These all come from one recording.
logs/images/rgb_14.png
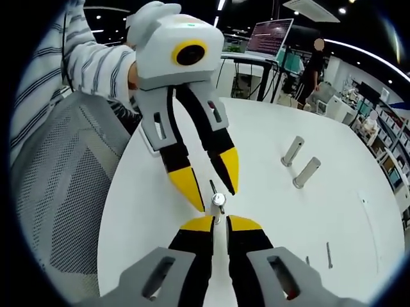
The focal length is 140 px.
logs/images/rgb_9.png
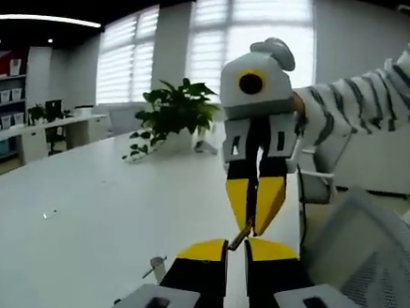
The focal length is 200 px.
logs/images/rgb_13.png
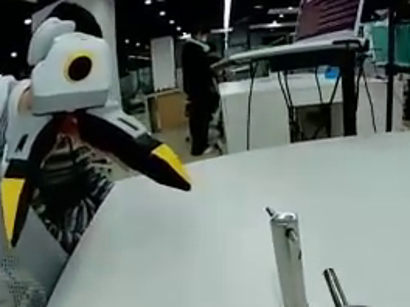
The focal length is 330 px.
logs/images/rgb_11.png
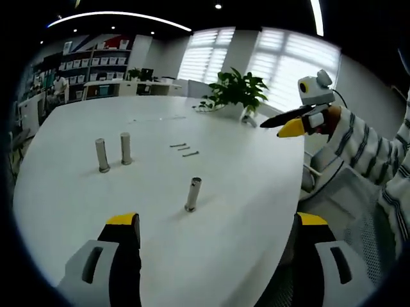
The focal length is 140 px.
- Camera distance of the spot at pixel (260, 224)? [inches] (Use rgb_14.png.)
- 6 inches
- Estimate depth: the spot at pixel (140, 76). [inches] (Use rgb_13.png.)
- 225 inches
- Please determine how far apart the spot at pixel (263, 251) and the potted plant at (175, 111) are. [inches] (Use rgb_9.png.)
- 34 inches
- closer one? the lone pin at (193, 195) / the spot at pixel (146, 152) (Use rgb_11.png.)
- the lone pin at (193, 195)
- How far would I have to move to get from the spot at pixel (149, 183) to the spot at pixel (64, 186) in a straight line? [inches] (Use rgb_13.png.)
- 21 inches
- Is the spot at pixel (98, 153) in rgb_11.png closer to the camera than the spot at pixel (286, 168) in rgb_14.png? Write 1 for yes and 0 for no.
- 1
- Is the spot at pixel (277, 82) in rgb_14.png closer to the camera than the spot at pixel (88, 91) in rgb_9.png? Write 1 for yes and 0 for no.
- 1
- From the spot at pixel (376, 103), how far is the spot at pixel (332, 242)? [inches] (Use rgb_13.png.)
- 76 inches
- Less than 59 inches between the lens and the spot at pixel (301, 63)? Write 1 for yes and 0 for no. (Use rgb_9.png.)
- 0
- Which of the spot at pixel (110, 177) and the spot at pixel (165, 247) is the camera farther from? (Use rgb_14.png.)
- the spot at pixel (110, 177)
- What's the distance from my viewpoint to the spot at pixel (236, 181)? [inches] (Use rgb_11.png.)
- 12 inches
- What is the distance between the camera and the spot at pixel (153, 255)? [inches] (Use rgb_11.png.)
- 5 inches
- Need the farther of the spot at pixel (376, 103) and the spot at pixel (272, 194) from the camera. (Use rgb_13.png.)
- the spot at pixel (376, 103)
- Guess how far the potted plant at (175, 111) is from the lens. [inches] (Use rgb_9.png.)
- 36 inches
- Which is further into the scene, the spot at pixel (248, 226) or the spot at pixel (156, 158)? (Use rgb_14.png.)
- the spot at pixel (156, 158)
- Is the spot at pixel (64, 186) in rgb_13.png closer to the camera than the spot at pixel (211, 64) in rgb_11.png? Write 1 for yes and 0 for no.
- 1
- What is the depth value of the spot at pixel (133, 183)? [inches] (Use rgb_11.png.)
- 8 inches
